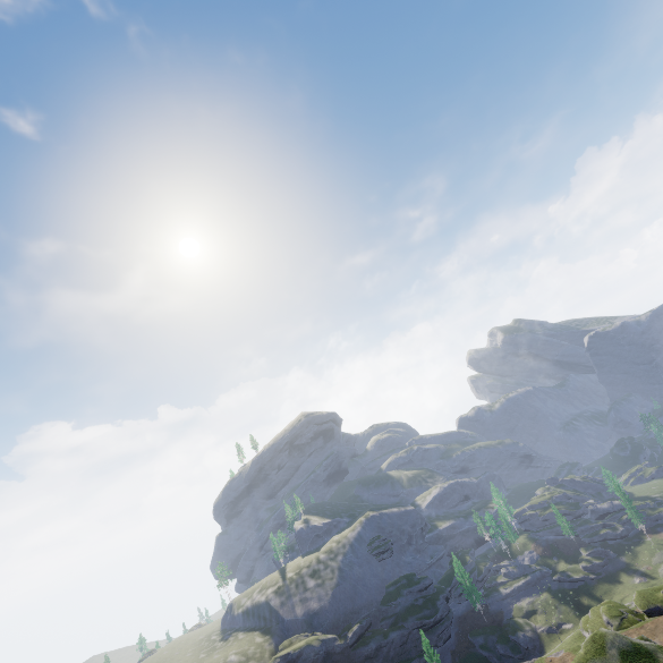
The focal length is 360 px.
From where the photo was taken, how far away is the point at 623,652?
28324 mm

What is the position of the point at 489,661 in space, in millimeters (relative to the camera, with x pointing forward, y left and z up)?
(78726, -34979, -72623)

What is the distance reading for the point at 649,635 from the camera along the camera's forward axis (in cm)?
3851

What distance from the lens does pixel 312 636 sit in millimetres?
79991

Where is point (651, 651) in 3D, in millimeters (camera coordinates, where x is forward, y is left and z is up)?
(27785, -25272, -25193)

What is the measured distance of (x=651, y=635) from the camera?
126 feet

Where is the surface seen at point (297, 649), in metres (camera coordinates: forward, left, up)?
(76.02, 6.76, -66.61)

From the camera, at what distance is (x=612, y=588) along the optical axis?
3069 inches

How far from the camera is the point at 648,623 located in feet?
131

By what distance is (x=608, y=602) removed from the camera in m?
46.3

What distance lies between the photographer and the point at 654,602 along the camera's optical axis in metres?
42.3

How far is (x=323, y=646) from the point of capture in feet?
253
